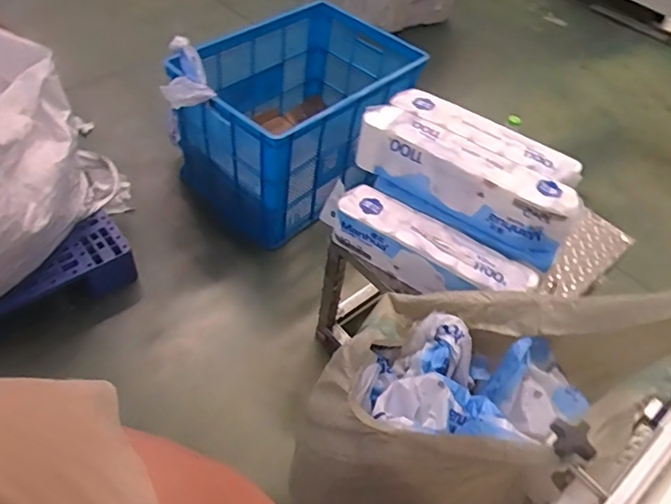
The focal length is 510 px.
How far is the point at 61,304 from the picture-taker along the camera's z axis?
4.870 ft

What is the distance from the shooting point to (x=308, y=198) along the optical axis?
1.84 m

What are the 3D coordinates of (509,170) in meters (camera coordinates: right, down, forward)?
(0.374, -0.175, 1.119)

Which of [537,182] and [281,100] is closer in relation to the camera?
[537,182]

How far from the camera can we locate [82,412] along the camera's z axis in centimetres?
22.0

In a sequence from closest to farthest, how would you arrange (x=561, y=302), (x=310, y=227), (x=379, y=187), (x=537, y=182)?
(x=561, y=302)
(x=537, y=182)
(x=379, y=187)
(x=310, y=227)

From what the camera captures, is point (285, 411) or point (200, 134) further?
point (200, 134)

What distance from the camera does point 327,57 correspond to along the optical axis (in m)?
2.35

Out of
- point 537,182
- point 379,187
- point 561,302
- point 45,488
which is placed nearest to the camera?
point 45,488

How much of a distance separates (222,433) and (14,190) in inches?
32.82

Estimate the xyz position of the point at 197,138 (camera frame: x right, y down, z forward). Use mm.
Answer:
(-482, -398, 1774)

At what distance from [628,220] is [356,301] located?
1.34 m

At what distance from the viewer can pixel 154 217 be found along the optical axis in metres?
1.87

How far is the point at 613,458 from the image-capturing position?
1.958 ft

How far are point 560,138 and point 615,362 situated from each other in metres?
1.90

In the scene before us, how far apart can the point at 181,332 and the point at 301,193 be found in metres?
0.61

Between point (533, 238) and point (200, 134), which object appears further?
point (200, 134)

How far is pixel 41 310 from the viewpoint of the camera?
1.44m

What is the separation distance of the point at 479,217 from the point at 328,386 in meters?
0.55

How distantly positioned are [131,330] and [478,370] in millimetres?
1027

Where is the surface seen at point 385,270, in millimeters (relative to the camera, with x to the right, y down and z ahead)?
(116, 42, 1210)

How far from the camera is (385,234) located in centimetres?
112.6

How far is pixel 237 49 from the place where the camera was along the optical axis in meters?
1.91
